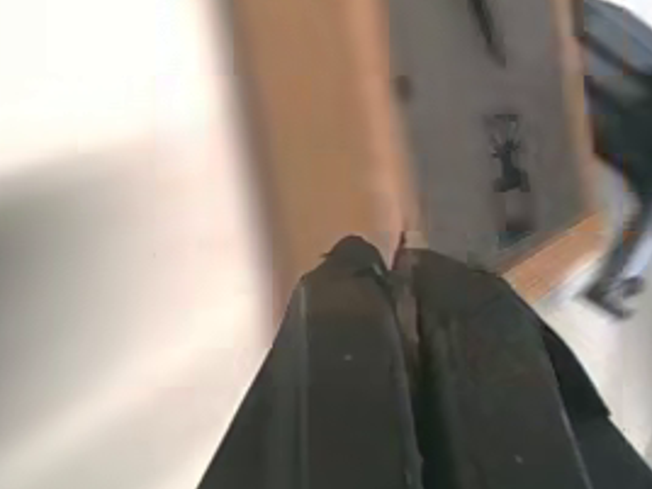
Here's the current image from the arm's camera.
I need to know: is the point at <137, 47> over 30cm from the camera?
No
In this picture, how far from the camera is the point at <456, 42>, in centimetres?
19.8cm
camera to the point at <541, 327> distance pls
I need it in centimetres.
7.9cm
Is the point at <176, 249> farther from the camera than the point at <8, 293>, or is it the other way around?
The point at <176, 249>
